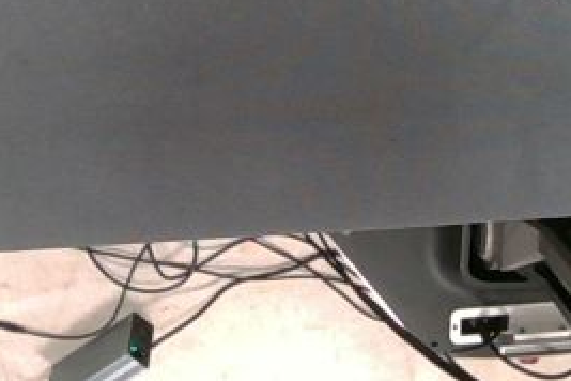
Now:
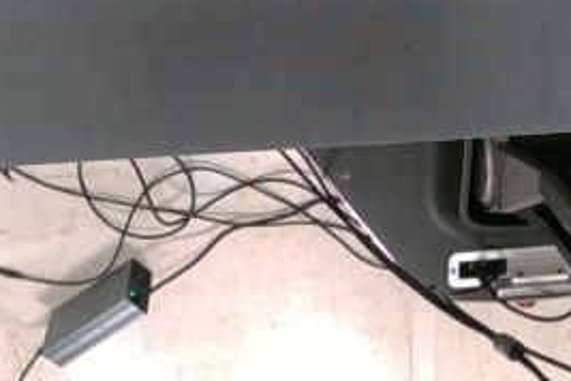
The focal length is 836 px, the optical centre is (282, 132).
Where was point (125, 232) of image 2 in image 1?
[126, 286]
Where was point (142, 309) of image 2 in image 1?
[143, 364]
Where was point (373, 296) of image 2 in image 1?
[375, 350]
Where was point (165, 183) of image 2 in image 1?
hidden
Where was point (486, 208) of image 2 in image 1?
[487, 265]
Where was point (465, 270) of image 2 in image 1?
[466, 327]
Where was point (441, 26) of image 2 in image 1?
[428, 120]
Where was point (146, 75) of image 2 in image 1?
[144, 167]
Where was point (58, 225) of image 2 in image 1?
[60, 279]
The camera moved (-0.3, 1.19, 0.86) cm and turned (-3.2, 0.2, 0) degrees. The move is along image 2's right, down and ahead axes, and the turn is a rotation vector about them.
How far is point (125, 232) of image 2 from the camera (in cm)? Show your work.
Same point in image 1: (126, 286)
Lens distortion: small
Corrected for the turn = (126, 286) rotated by (3.2, -0.2, 0) degrees = (124, 238)
Disparity in y = 238 - 232 = 6 px, too small to triangulate
Estimated depth ≈ 138.9 cm
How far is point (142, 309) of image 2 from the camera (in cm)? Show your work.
Same point in image 1: (143, 364)
Lens distortion: small
Corrected for the turn = (143, 364) rotated by (3.2, -0.2, 0) degrees = (142, 315)
Disparity in y = 315 - 309 = 6 px, too small to triangulate
Estimated depth ≈ 138.0 cm
